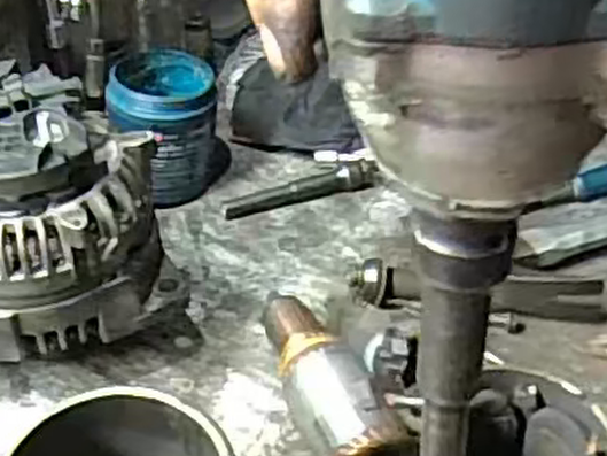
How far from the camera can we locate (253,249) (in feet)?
2.319

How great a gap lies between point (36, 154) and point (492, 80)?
0.380m

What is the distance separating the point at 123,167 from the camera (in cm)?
53.9

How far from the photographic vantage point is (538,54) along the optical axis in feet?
0.513

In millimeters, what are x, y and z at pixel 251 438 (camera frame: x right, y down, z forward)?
(-35, 128, 569)

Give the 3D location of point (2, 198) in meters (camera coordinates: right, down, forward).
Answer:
(-0.170, -0.016, 0.487)

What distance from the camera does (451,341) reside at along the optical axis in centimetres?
22.8

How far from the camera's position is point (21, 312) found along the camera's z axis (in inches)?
20.37

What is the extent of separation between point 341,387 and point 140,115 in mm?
283

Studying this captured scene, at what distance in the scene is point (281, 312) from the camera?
600 mm

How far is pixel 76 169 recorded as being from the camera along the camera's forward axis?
49.9cm

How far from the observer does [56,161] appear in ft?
1.599

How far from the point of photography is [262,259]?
70.0cm

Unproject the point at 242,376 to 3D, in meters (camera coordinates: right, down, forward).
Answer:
(-0.043, 0.097, 0.610)

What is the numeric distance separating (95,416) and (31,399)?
18.2 cm
